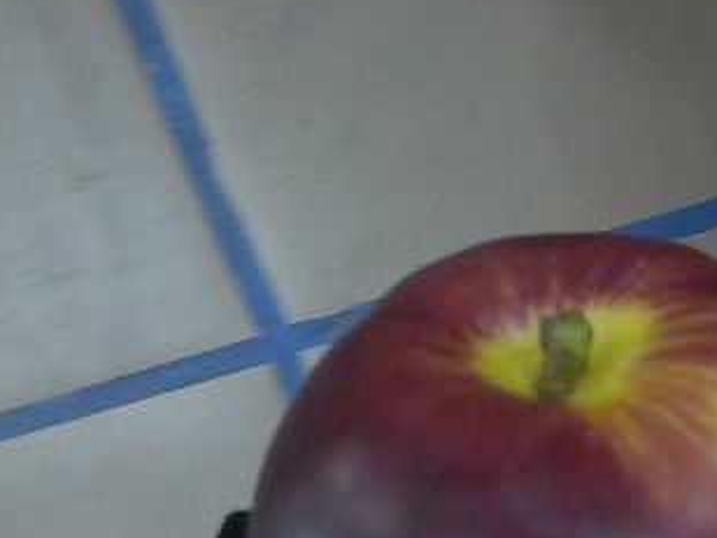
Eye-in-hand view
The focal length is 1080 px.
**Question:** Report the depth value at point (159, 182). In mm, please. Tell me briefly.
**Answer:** The z-distance from the camera to point (159, 182) is 319 mm.

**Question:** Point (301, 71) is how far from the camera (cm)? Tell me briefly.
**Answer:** From where the picture was taken, point (301, 71) is about 30.1 cm away.

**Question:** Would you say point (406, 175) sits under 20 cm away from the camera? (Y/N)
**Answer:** N

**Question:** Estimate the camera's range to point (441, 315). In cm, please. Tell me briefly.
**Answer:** In camera coordinates, point (441, 315) has a depth of 13.3 cm.

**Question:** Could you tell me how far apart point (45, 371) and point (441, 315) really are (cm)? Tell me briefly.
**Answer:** As the crow flies, point (45, 371) to point (441, 315) is 24.3 cm.

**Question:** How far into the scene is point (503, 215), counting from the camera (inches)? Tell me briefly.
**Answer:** The camera sees point (503, 215) at a depth of 12.5 in.

